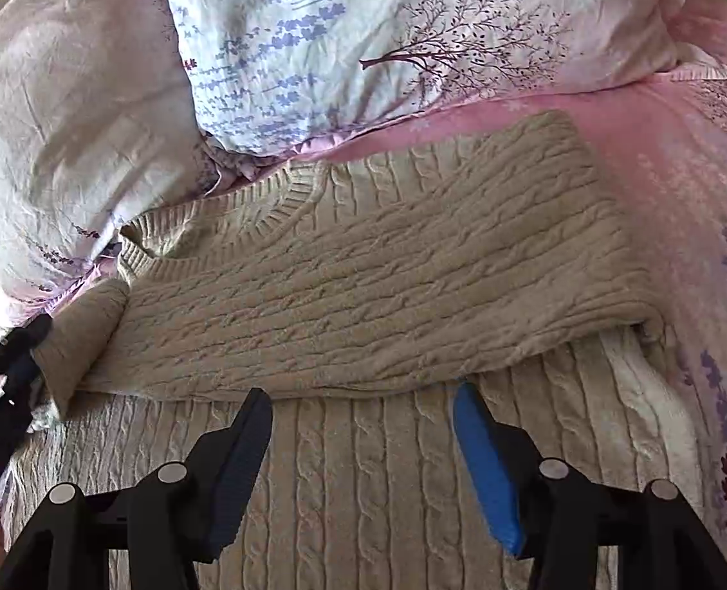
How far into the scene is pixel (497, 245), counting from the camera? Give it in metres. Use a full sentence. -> From where the picture was taken, pixel (497, 245) is about 0.174 meters away.
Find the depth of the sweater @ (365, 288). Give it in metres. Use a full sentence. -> The depth of the sweater @ (365, 288) is 0.198 meters.
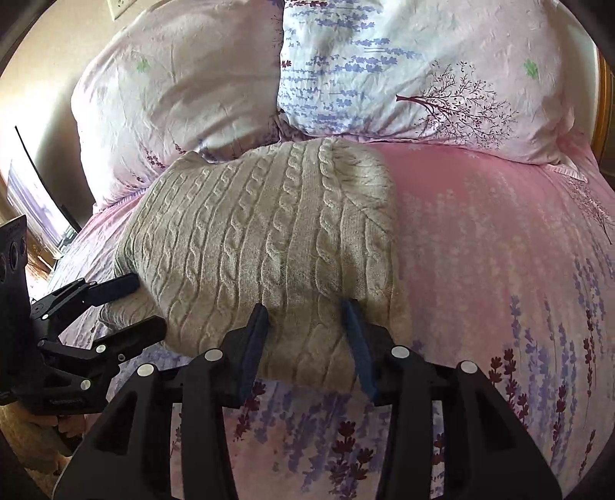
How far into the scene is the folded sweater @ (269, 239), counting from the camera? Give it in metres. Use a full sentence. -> From where the picture was taken, the folded sweater @ (269, 239) is about 0.133 meters away.
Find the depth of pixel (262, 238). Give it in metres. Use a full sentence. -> The depth of pixel (262, 238) is 0.135 meters.
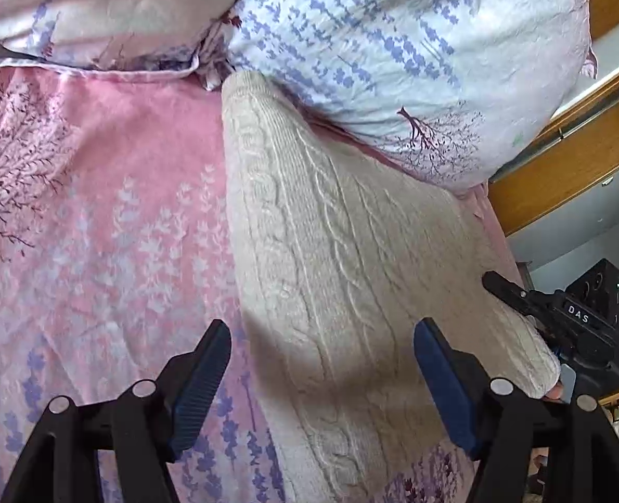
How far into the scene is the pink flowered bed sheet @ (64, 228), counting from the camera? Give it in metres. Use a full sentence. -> From where the picture was taken, the pink flowered bed sheet @ (64, 228) is about 0.114 meters away.
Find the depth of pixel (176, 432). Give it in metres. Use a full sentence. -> The depth of pixel (176, 432) is 0.065 meters.
